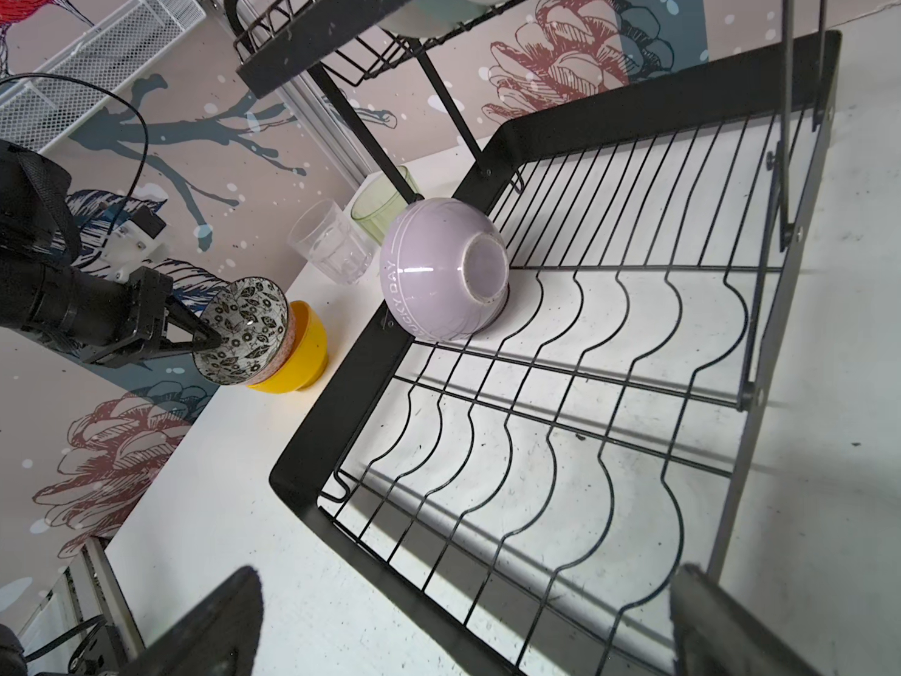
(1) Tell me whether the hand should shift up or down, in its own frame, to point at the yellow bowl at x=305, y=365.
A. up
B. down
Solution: B
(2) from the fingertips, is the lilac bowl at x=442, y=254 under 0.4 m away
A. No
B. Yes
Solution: B
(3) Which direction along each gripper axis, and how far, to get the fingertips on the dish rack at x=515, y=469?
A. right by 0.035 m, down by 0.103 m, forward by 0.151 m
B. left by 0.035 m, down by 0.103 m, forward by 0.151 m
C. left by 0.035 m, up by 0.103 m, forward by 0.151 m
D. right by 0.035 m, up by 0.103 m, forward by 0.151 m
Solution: A
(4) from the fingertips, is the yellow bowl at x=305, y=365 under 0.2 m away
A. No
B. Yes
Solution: A
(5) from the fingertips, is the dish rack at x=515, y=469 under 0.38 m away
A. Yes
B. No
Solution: A
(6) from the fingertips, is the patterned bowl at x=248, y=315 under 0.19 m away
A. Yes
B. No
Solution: B
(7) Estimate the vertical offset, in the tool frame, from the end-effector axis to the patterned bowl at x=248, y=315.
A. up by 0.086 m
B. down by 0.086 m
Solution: B
